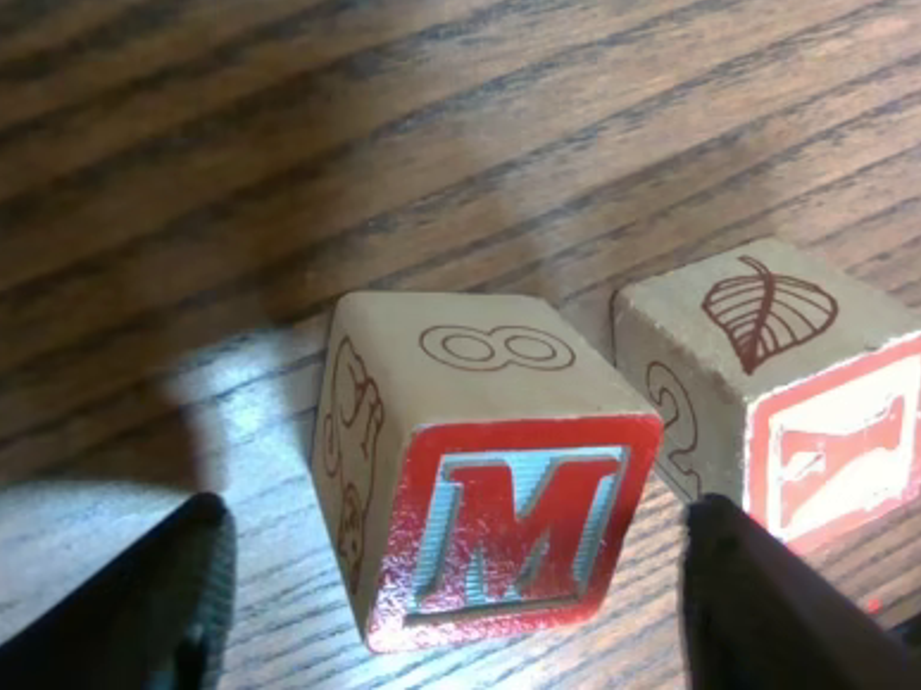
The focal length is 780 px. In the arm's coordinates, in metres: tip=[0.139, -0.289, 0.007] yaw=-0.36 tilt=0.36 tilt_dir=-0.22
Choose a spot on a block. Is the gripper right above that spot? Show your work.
Block: at (484, 431)
Spot straight below the gripper: (439, 537)
Error right in the image ≈ 0.000 m
Error up in the image ≈ 0.023 m
Image right, in the arm's axes = (cos(yaw), sin(yaw)) = (cos(-0.36), sin(-0.36)) = (0.936, -0.352)
Image up, in the arm's axes = (-sin(yaw), cos(yaw)) = (0.352, 0.936)
Move = error right × image right + error up × image up = 0.000 × (0.936, -0.352) + 0.023 × (0.352, 0.936) = (0.008, 0.022) m
New position = tip + move = (0.139, -0.289) + (0.008, 0.022) = (0.147, -0.267) m
Length of the move = √(0.008² + 0.022²) = 0.023 m
Lined up (within 0.02 m)? 0.023 ≥ 0.02, so no
